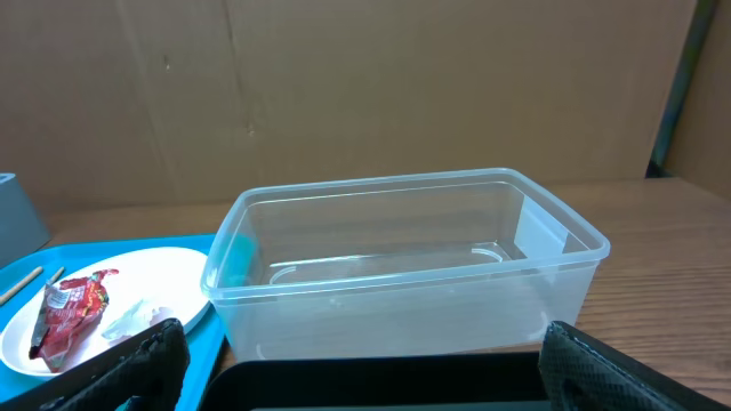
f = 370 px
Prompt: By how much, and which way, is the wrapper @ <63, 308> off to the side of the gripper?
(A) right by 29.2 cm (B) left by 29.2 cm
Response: B

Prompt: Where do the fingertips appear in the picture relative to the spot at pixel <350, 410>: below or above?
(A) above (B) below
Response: A

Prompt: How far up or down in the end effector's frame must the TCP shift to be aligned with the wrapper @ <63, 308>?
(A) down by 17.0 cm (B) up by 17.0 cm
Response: A

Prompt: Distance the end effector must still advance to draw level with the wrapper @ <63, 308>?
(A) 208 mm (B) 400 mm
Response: A

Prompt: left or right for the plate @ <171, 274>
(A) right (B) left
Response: B

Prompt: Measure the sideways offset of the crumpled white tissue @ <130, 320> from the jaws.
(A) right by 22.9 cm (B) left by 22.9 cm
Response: B

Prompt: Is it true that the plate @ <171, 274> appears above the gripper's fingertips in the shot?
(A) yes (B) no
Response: A

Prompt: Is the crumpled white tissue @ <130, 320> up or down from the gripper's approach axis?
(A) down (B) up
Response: A

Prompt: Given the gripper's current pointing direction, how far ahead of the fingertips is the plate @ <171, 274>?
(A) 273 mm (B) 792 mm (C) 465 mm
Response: A

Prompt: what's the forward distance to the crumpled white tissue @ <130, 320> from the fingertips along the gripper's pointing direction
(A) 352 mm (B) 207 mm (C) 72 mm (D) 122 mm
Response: B

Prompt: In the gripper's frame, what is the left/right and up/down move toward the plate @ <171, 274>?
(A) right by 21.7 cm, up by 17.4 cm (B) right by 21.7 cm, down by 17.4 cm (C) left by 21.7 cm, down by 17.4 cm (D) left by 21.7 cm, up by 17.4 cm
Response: C

